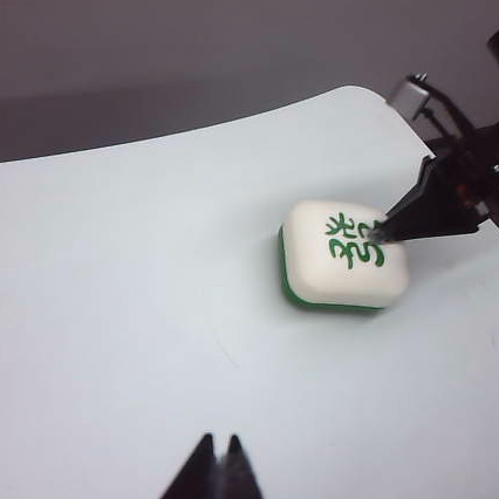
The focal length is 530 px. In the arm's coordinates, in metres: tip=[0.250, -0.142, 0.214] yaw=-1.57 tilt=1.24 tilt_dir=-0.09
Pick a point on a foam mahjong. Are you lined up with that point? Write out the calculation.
Foam mahjong: pixel (342, 255)
Spot straight below the gripper: below the picture
Gap right in the picture ~ 0.126 m
Gap up in the picture ~ 0.242 m
Picture right, in the arm's axes = (cos(yaw), sin(yaw)) = (cos(-1.57), sin(-1.57)) = (0.001, -1.000)
Picture up, in the arm's axes = (-sin(yaw), cos(yaw)) = (1.000, 0.001)
Move = gap right * picture right + gap up * picture up = 0.126 * (0.001, -1.000) + 0.242 * (1.000, 0.001) = (0.242, -0.126) m
Target = tip + move = (0.250, -0.142) + (0.242, -0.126) = (0.492, -0.268) m
Distance to move = sqrt(0.242**2 + (-0.126)**2) = 0.273 m
Lined up (within 0.02 m)? 0.273 >= 0.02, so no
